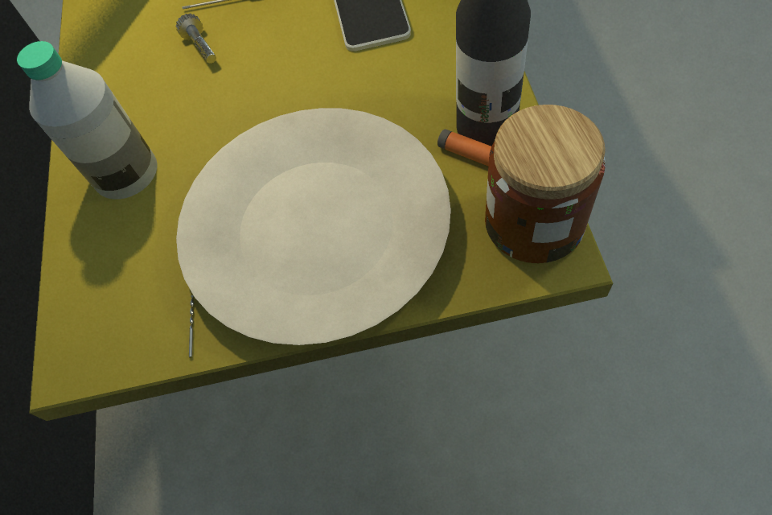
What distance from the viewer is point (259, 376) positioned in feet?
3.938

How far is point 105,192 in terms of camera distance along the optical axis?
63.4cm

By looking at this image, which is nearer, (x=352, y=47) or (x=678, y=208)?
(x=352, y=47)

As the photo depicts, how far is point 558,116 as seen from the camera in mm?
494

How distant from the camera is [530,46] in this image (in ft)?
5.018

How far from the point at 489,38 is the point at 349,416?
2.630 ft

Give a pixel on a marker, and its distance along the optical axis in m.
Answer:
(464, 146), 0.610 m

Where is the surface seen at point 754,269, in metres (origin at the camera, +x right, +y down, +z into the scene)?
(0.690, 0.023, 1.203)

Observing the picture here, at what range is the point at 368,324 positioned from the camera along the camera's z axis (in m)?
0.526

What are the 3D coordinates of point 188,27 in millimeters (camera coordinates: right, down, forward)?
(-222, -258, 724)

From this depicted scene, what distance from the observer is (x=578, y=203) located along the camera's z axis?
1.577 ft

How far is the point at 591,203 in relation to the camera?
1.643 ft

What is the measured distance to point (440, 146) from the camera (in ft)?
2.048

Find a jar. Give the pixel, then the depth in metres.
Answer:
[543,182], 0.467 metres

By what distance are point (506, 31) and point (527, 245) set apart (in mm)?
171

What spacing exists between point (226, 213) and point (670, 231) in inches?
37.84

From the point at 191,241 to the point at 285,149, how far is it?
0.132 meters

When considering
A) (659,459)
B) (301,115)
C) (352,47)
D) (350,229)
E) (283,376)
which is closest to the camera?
(350,229)

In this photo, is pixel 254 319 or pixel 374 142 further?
pixel 374 142
